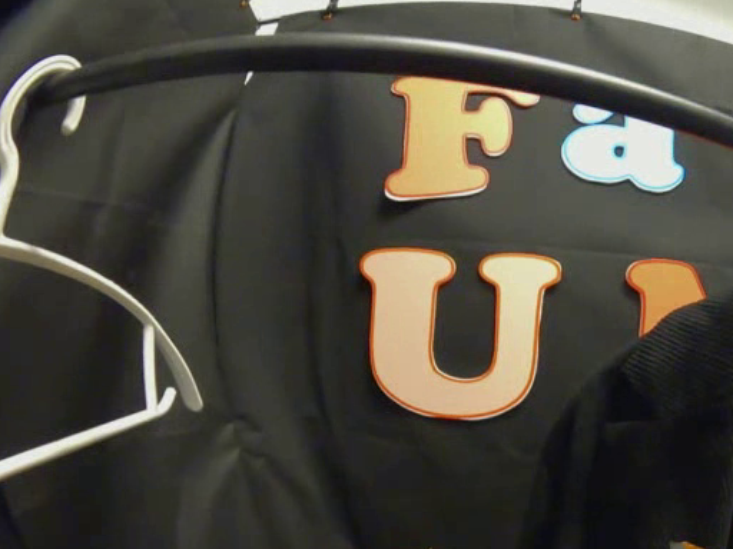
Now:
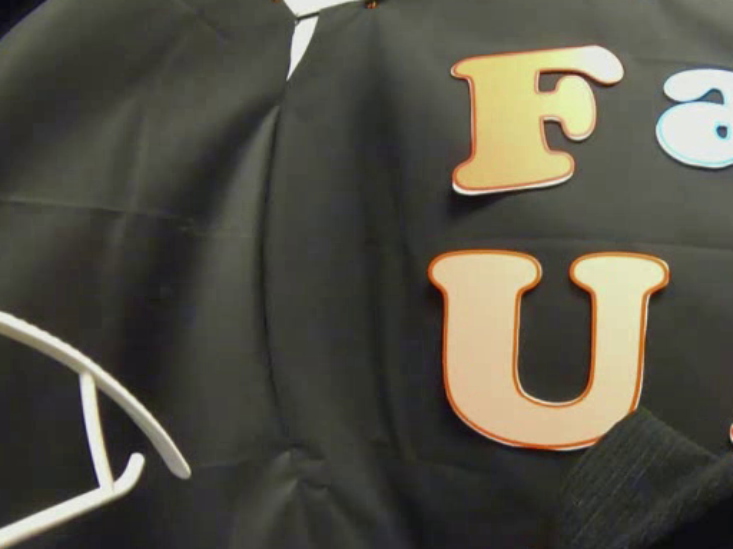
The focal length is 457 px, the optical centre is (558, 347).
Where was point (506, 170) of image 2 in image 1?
[430, 180]
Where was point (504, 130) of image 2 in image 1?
[432, 145]
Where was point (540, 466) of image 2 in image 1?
[453, 435]
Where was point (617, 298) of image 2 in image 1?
[518, 291]
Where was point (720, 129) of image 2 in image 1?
[618, 149]
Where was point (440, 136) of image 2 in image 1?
[376, 146]
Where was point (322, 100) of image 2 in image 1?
[275, 107]
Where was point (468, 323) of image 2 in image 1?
[392, 311]
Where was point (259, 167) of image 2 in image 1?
[216, 166]
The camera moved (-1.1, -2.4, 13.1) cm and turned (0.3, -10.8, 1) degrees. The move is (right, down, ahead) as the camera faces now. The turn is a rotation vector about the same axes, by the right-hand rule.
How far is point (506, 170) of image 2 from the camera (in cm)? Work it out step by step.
Same point in image 1: (430, 180)
Lens distortion: too large to triangulate
Depth ≈ 69.6 cm
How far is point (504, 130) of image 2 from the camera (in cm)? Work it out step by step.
Same point in image 1: (432, 145)
Lens distortion: too large to triangulate
Depth ≈ 69.4 cm
